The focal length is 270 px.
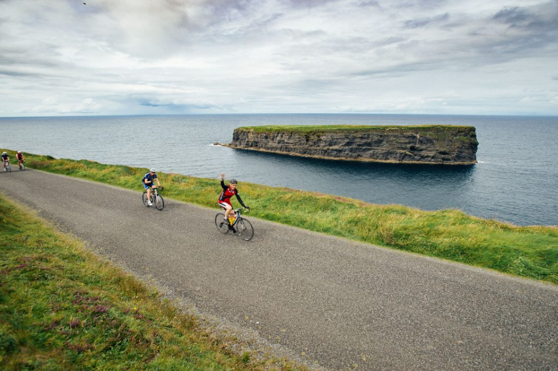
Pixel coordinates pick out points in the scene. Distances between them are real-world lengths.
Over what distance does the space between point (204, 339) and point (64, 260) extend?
6205 millimetres

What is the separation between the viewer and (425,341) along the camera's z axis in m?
6.70

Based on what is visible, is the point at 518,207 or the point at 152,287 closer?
the point at 152,287

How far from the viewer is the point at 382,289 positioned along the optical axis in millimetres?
8797

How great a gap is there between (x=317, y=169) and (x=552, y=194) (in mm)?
47502

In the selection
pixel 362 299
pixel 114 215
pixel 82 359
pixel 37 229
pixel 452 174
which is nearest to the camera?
pixel 82 359

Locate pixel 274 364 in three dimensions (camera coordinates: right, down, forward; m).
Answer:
(-0.10, 3.98, 5.94)

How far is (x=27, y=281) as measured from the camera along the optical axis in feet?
22.2

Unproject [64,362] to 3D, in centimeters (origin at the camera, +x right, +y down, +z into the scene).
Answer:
(-361, 298, 452)

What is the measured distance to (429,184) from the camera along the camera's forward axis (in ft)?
194

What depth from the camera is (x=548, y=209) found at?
4266 cm

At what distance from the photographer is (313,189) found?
55.8 meters

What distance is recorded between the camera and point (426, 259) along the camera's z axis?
11133 mm

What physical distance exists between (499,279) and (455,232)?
3.33 m

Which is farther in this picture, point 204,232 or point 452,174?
point 452,174

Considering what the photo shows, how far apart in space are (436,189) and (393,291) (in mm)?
54771

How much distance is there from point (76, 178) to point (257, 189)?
1853 cm

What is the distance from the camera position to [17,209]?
1542cm

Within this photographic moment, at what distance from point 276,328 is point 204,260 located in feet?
15.4

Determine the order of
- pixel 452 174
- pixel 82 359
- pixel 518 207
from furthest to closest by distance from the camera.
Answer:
1. pixel 452 174
2. pixel 518 207
3. pixel 82 359

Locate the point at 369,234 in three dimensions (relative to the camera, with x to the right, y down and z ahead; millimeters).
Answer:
(4446, 2415, 13109)

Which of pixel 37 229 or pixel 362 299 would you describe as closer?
pixel 362 299

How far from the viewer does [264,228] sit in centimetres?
1430
